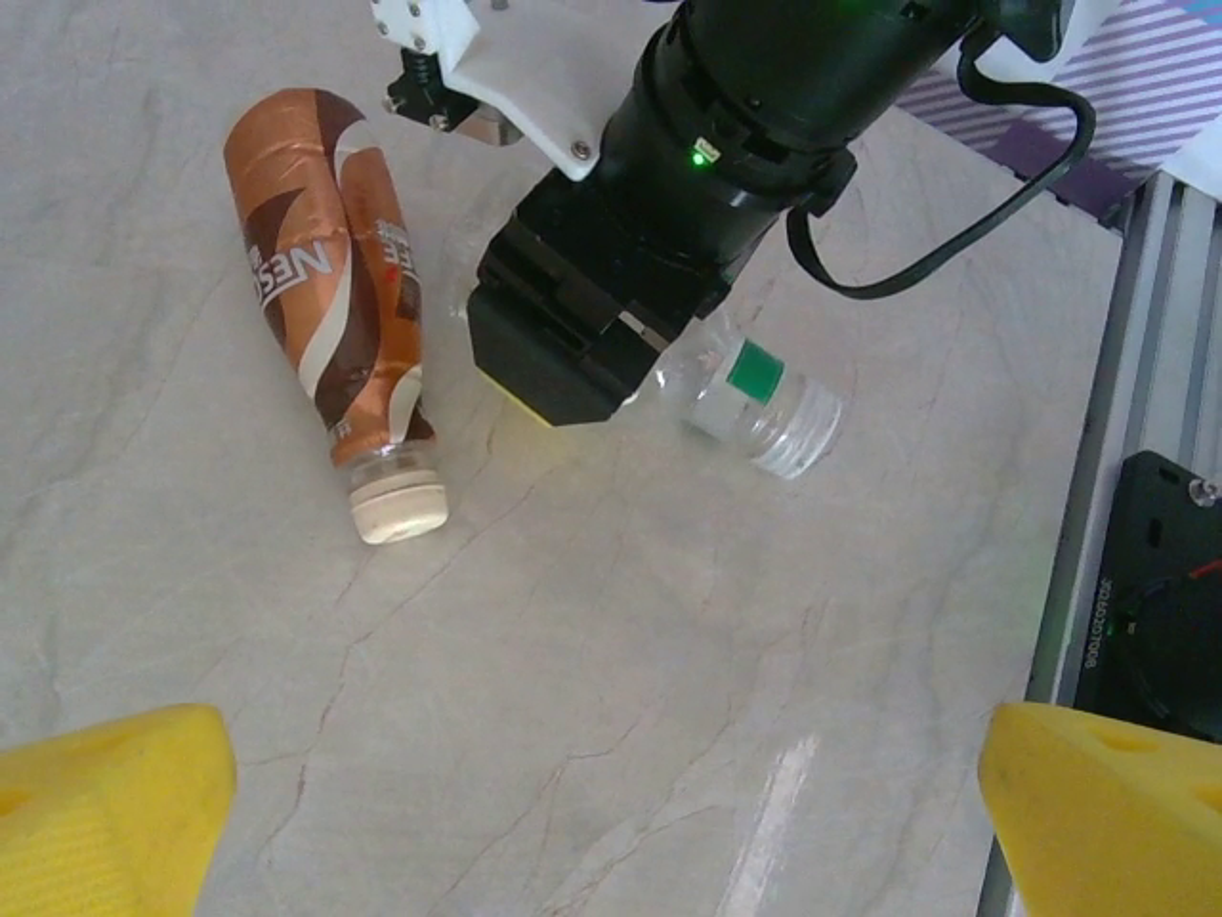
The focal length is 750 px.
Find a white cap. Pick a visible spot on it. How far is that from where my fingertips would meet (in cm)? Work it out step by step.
Where the fingertips would meet: pixel (606, 744), depth ≈ 9.3 cm
White cap: pixel (396, 507), depth ≈ 25.5 cm
Forward = object depth - fingertip depth = 25.5 - 9.3 = 16.2 cm
Right of the fingertips ≈ -7.0 cm
Down from the fingertips ≈ -1.9 cm
Straight-line distance = sqrt(forward^2 + right^2 + down^2) = sqrt(16.2^2 + (-7.0)^2 + (-1.9)^2) = 17.7 cm
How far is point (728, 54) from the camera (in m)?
0.17
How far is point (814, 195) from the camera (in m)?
0.21
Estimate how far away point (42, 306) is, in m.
0.28
